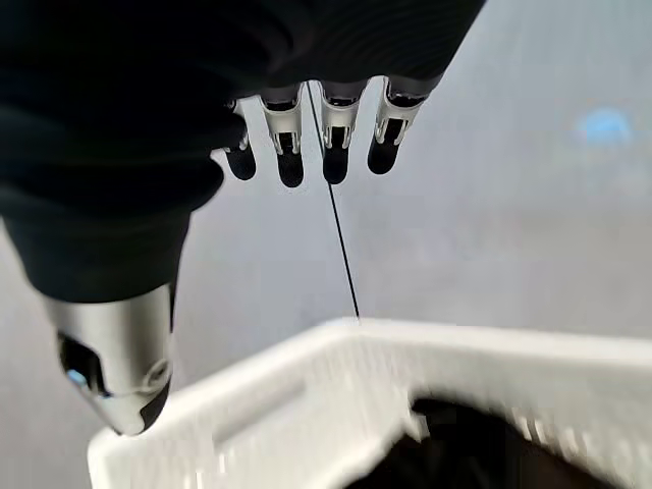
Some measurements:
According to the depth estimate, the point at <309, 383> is 31.0 centimetres from the camera.
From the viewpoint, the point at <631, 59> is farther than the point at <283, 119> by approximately 15.9 centimetres.
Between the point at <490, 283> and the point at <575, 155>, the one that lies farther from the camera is the point at <490, 283>.
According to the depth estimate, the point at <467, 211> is 44.6 centimetres from the camera.
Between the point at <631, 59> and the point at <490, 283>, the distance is 27.3 centimetres.
